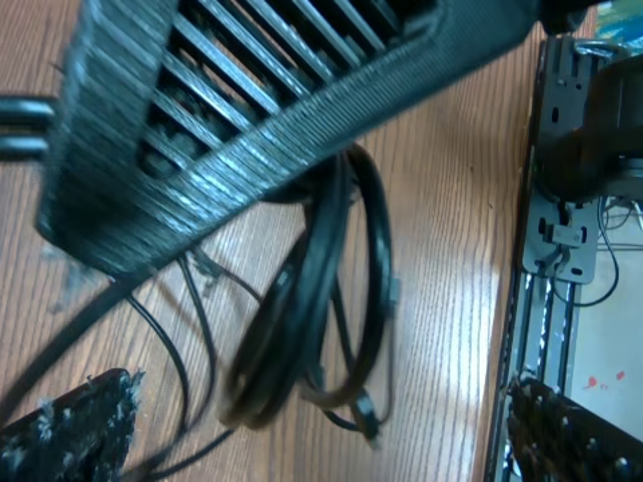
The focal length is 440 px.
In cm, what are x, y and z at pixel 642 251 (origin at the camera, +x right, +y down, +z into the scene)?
(100.5, 3.1, 133.5)

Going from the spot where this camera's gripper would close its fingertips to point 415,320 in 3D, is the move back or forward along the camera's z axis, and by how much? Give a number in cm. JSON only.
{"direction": "forward", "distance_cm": 30.4}

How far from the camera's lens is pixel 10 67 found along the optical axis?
0.408 metres

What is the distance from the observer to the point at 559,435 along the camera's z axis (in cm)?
7.6

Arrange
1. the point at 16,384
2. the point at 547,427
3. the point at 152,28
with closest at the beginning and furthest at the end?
the point at 152,28, the point at 547,427, the point at 16,384

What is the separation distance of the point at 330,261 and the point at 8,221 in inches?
16.53

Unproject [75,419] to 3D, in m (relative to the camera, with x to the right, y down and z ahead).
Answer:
(-0.042, 0.030, 0.074)

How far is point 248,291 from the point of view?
393 millimetres

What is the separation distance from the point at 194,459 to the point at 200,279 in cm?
15.3

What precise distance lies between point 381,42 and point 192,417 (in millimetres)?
379

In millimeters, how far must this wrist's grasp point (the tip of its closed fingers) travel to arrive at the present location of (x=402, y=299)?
316

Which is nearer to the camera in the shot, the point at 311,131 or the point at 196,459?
the point at 311,131

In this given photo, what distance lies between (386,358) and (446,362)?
0.184 feet

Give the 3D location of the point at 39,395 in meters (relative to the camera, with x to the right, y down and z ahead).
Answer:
(-0.238, 0.131, 0.368)

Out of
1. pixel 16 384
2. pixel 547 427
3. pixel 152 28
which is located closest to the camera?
pixel 152 28

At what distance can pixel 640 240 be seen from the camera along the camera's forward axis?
4.389ft

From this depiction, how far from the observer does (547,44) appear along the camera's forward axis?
435 mm

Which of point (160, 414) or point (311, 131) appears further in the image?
point (160, 414)

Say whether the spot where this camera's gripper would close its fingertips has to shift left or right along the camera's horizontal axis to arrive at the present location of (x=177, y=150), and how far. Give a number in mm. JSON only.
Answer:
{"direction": "left", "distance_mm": 20}

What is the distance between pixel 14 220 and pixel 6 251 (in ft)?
0.092

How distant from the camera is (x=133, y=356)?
37.7 centimetres

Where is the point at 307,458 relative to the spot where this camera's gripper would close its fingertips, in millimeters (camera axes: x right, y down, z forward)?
(-13, 154, 280)

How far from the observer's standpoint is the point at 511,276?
412 millimetres

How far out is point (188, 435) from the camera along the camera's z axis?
0.371 meters

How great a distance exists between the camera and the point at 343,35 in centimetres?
6.3

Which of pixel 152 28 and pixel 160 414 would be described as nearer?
pixel 152 28

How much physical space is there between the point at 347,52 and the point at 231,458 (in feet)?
1.260
